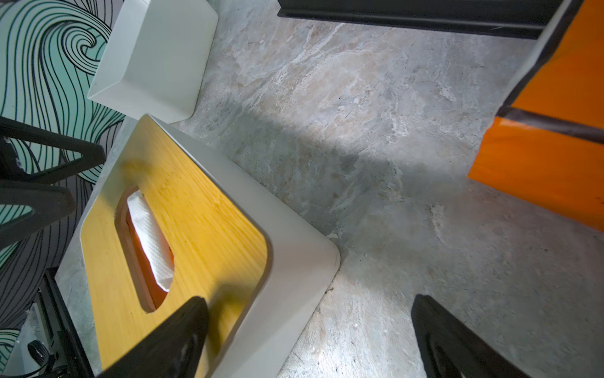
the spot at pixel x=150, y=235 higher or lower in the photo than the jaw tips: Higher.
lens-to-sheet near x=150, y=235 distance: 14 centimeters.
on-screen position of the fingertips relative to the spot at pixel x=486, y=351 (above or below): Above.
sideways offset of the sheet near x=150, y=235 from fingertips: 10 centimeters to the left.
